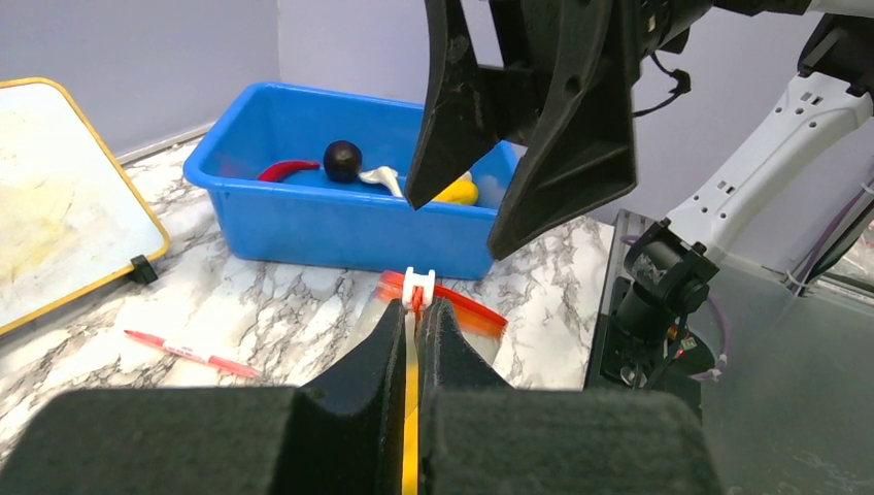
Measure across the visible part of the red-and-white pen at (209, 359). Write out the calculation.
Actual size ≈ 13.7 cm
Opposite edges: (124, 331), (255, 375)
Apparent size = √((255 − 124)² + (375 − 331)²) = 138 px
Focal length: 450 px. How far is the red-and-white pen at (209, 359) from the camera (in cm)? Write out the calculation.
Distance from the camera = focal length × actual size ÷ apparent size = 450 × 13.7 ÷ 138 = 44.7 cm
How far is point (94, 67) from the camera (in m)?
0.603
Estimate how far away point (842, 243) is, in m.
0.665
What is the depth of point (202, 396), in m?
0.033
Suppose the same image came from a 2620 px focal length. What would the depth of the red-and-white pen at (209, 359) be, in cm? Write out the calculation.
Distance from the camera = focal length × actual size ÷ apparent size = 2620 × 13.7 ÷ 138 = 260.1 cm
